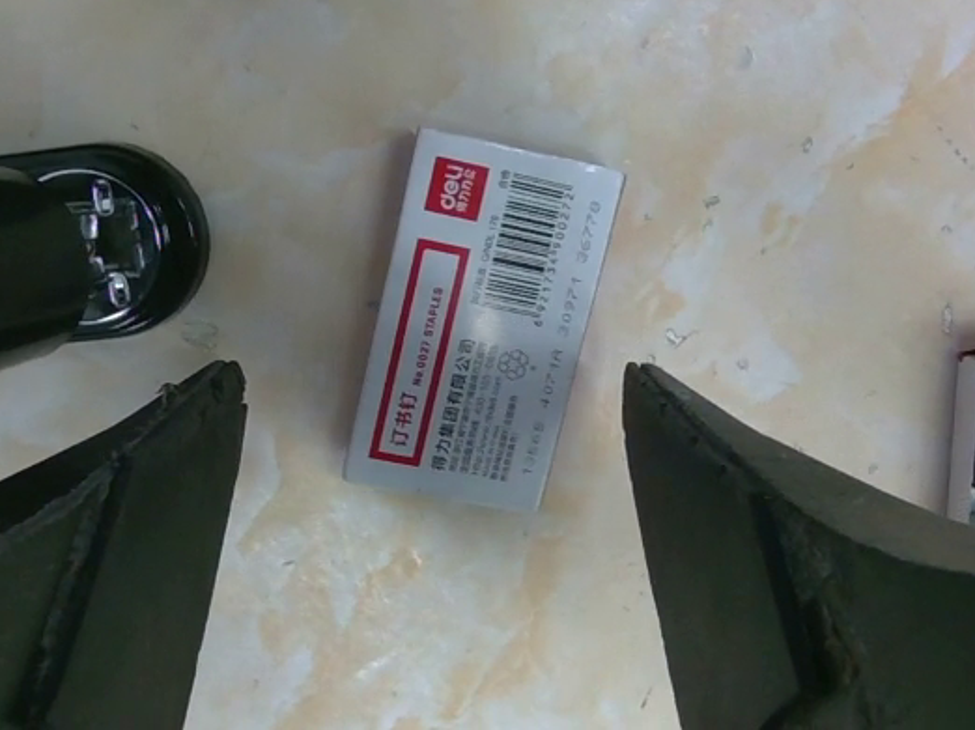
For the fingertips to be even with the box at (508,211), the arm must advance 2.3 centimeters.
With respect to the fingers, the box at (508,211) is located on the right.
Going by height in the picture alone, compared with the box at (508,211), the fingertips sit lower.
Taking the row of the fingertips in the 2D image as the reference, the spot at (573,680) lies below it.
